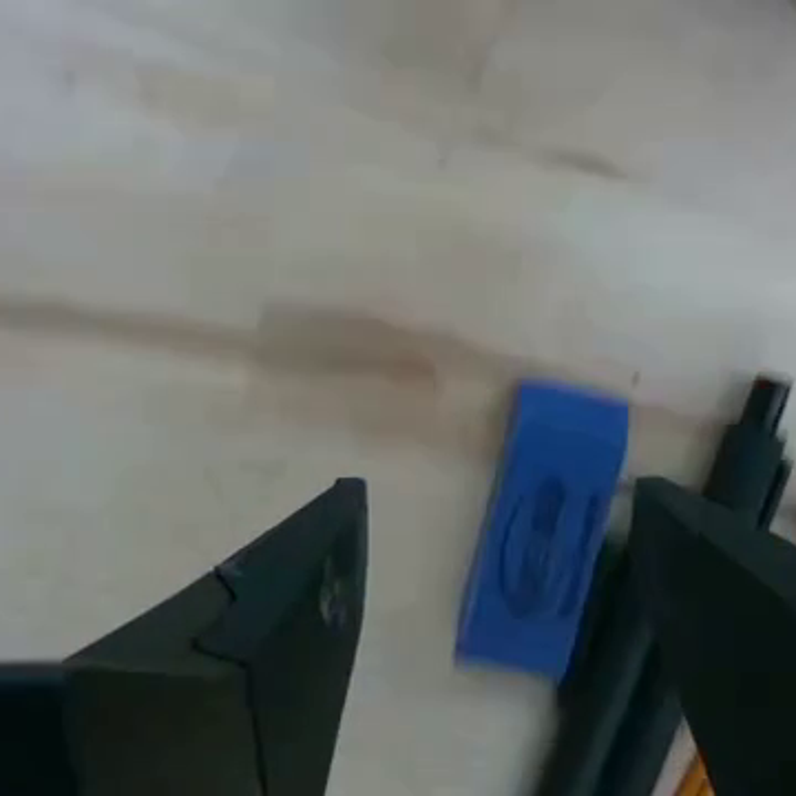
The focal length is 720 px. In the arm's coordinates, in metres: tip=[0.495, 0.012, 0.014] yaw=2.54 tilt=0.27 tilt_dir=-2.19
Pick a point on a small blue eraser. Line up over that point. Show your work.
Small blue eraser: at (545, 520)
Where the gripper would land: (507, 490)
Gap right in the picture: about 0.007 m
Gap up in the picture: about -0.006 m
Picture right, in the arm's axes = (cos(yaw), sin(yaw)) = (cos(2.54), sin(2.54)) = (-0.824, 0.566)
Picture up, in the arm's axes = (-sin(yaw), cos(yaw)) = (-0.566, -0.824)
Move = gap right * picture right + gap up * picture up = 0.007 * (-0.824, 0.566) + (-0.006) * (-0.566, -0.824) = (-0.002, 0.009) m
Goal = tip + move = (0.495, 0.012) + (-0.002, 0.009) = (0.493, 0.021) m
Distance to move = sqrt((-0.002)^2 + 0.009^2) = 0.009 m
Lined up before the move (within 0.02 m)? 0.009 < 0.02, so yes
